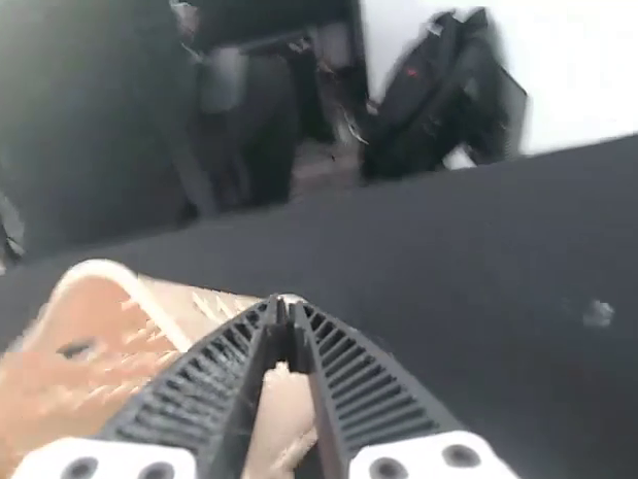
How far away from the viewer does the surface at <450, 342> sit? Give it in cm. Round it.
30 cm
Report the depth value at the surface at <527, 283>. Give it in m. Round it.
0.31 m
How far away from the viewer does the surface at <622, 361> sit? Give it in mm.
264 mm
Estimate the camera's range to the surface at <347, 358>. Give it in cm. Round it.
10 cm
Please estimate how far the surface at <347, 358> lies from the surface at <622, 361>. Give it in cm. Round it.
23 cm
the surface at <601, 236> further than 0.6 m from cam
nope
